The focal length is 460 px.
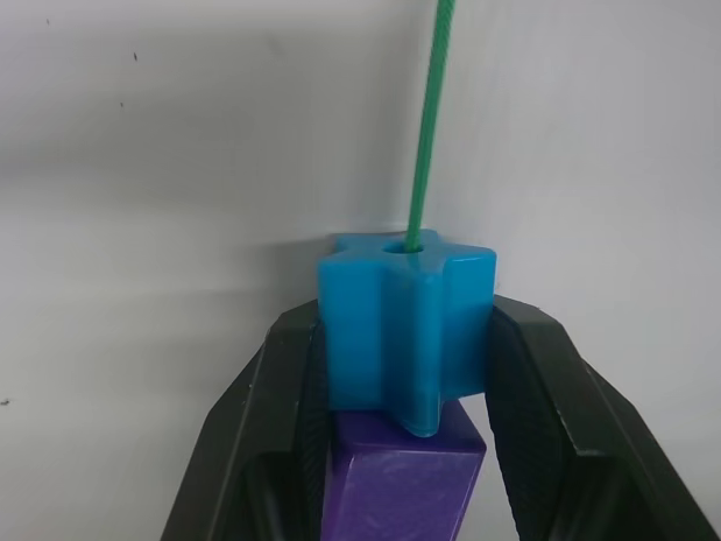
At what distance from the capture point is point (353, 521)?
86 millimetres

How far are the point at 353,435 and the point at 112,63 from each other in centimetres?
8.5

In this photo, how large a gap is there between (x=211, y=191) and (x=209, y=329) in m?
0.033

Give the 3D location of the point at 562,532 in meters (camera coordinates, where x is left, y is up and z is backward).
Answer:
(-0.029, -0.037, -0.065)

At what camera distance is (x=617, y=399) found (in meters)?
0.064

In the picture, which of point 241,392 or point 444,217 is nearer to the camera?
point 241,392

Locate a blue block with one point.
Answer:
(403, 322)

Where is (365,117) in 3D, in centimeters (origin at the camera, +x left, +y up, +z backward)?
(-0.1, 3.2, -9.6)

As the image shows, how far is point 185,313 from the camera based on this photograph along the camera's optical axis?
106mm

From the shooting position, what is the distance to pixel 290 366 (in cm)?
6.8

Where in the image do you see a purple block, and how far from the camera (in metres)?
(398, 480), 0.084 metres

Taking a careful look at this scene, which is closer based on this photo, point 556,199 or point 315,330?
point 315,330

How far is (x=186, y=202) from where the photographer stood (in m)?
0.099

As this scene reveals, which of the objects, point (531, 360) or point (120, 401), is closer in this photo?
point (531, 360)

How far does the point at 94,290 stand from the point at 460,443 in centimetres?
8.5

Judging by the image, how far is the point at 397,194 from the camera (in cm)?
10.2

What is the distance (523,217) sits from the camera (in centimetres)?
10.6

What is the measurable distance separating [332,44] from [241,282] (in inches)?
2.14

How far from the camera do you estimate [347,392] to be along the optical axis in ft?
0.288
